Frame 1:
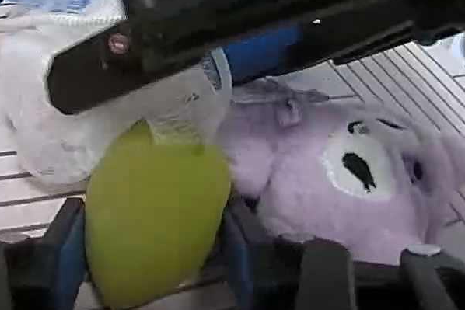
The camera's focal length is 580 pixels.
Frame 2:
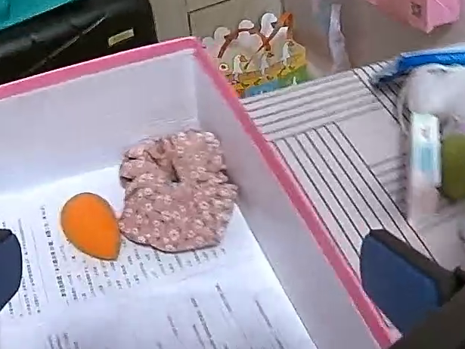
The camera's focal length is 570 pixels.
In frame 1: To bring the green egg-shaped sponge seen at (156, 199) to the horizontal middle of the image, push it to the right.
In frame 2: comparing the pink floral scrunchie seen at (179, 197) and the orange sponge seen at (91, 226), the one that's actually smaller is the orange sponge.
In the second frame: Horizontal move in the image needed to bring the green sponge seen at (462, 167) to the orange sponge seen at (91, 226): left.
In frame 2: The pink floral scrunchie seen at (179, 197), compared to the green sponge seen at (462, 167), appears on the left side in the image.
